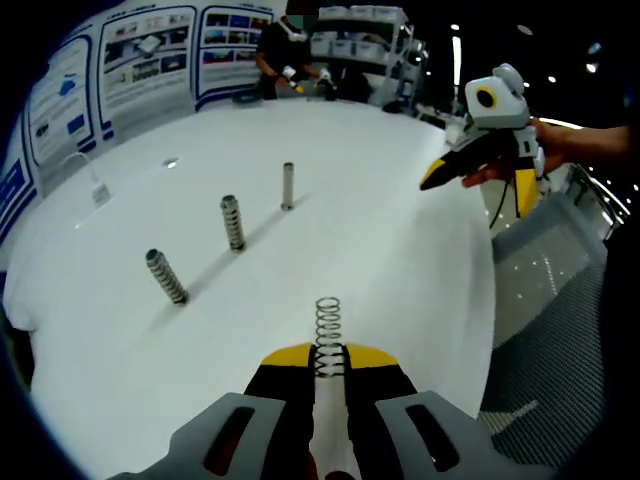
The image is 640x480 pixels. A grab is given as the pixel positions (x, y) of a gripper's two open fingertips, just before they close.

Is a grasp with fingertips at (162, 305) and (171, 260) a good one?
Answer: Yes

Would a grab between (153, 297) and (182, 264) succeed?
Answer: Yes

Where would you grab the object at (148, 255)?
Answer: [[139, 294], [200, 268]]

